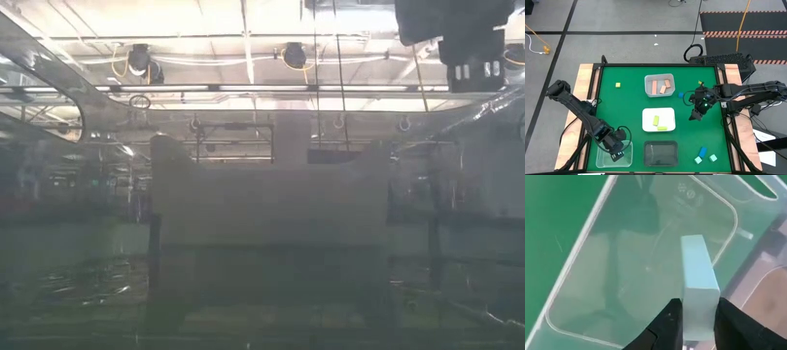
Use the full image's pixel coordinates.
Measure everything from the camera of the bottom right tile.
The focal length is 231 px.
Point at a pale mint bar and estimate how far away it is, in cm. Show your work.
Position in the image: (699, 277)
Edges: (684, 288), (719, 287)
Size in the image = √((719 - 684)² + (288 - 287)²) = 35 px
Physical size ≈ 1.4 cm
Distance from the camera = focal length · physical size / size in the image = 231 · 1.4 / 35 = 9.2 cm
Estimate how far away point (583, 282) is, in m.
0.196
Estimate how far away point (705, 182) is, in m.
0.197
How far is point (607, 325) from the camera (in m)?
0.221
